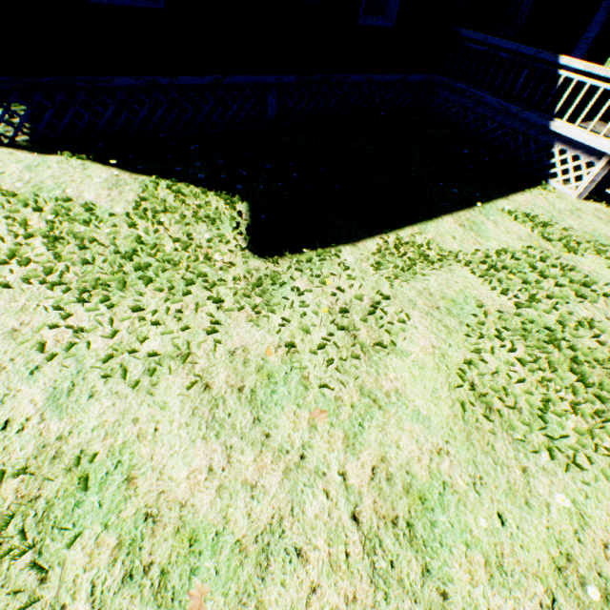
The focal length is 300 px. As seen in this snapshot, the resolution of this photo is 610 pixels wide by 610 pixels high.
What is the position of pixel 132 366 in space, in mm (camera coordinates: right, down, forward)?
(-1520, 540, 2680)

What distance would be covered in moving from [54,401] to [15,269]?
174 cm

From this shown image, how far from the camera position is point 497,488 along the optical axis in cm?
238

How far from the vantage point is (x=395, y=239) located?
4734mm

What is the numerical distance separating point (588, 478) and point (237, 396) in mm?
2985

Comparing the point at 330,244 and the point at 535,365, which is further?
the point at 330,244

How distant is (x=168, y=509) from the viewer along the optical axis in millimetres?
2053

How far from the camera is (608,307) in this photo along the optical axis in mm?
3941

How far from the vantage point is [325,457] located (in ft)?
7.80

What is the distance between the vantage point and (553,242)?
4801mm

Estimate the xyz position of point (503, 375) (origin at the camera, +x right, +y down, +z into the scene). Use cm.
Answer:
(199, 70, 305)

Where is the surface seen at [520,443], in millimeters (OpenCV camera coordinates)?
(1862, 1196, 2631)

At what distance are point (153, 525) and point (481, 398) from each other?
280 centimetres

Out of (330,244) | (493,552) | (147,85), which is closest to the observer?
(493,552)

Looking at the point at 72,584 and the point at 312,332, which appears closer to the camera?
the point at 72,584

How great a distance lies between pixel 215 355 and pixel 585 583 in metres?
3.17

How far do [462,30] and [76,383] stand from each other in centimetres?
1062

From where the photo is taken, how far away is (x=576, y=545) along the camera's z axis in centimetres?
221

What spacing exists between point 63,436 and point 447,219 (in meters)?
5.93

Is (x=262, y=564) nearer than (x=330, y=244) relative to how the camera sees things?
Yes

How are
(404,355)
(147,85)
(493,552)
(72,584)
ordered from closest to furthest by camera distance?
1. (72,584)
2. (493,552)
3. (404,355)
4. (147,85)

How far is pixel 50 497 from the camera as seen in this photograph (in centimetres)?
202

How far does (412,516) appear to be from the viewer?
2.19 meters
